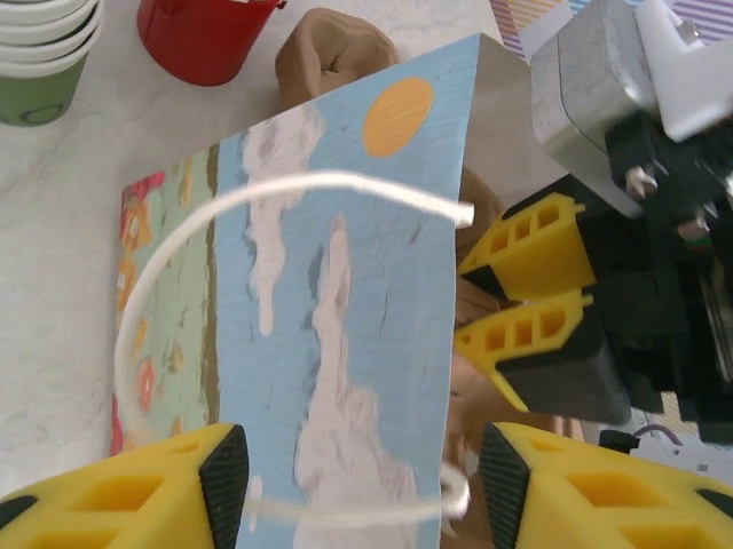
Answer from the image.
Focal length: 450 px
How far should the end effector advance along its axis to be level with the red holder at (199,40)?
Approx. 31.4 centimeters
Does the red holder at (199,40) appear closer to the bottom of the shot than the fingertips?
No
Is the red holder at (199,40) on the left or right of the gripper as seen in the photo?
Left
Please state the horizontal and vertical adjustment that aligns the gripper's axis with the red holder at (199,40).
Left: 12.1 centimeters, then up: 8.5 centimeters
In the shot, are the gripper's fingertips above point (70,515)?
Yes
